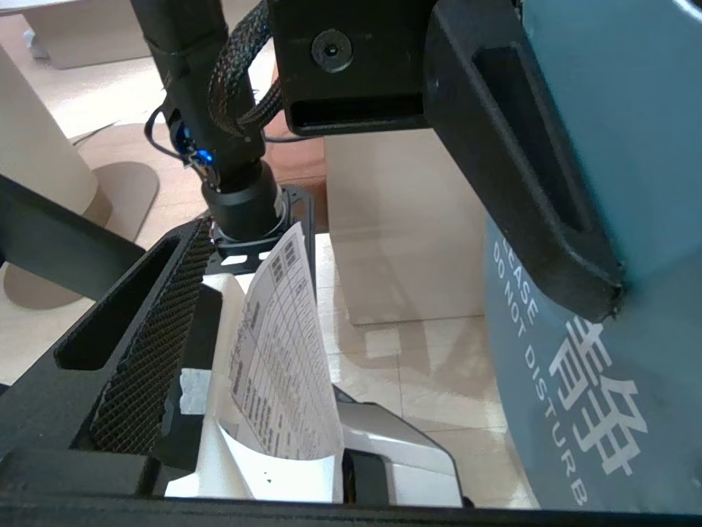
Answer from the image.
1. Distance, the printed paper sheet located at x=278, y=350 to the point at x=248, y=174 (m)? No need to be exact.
approx. 0.28 m
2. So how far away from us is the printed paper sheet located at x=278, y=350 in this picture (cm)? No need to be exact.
approx. 32 cm
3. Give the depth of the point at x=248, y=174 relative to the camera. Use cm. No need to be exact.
approx. 53 cm
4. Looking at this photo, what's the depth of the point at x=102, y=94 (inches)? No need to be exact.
approx. 78 in
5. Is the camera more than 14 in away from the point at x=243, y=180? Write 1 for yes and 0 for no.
1
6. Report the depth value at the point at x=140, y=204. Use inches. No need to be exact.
approx. 61 in
